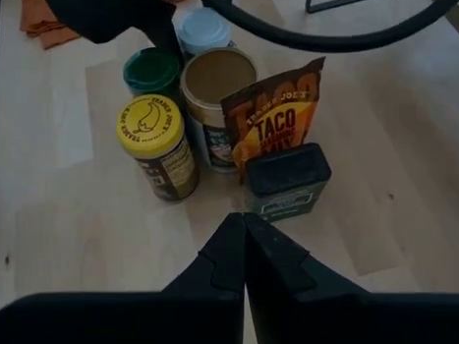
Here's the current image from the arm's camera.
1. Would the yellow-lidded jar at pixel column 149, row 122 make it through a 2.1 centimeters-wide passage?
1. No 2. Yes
1
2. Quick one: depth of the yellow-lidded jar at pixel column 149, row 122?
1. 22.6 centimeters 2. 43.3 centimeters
1
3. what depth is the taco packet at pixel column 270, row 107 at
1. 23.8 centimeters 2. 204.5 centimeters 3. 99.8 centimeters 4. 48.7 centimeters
1
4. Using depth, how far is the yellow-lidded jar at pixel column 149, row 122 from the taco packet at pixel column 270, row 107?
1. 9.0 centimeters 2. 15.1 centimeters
1
